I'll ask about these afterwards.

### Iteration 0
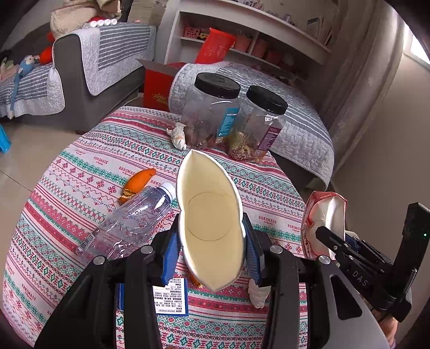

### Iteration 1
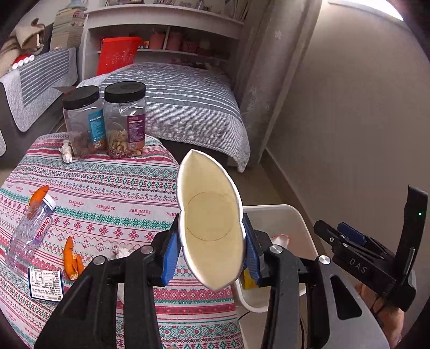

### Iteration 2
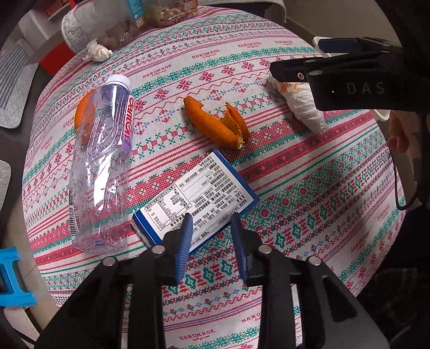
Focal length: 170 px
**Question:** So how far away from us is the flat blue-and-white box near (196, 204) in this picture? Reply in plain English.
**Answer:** The flat blue-and-white box near (196, 204) has a depth from the camera of 5 inches.

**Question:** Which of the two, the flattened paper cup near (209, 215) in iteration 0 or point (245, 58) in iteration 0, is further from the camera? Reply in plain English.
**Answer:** Of the flattened paper cup near (209, 215) in iteration 0 and point (245, 58) in iteration 0, the one farther from the camera is point (245, 58) in iteration 0.

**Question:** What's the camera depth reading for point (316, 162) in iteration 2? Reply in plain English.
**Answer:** The camera sees point (316, 162) in iteration 2 at a depth of 6 inches.

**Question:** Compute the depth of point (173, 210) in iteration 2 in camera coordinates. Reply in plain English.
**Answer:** From the lens, point (173, 210) in iteration 2 is about 5 inches away.

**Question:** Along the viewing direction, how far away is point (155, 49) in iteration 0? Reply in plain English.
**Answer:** The depth of point (155, 49) in iteration 0 is 36 inches.

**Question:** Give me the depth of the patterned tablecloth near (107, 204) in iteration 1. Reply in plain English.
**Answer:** The patterned tablecloth near (107, 204) in iteration 1 sits 11 inches from the camera.

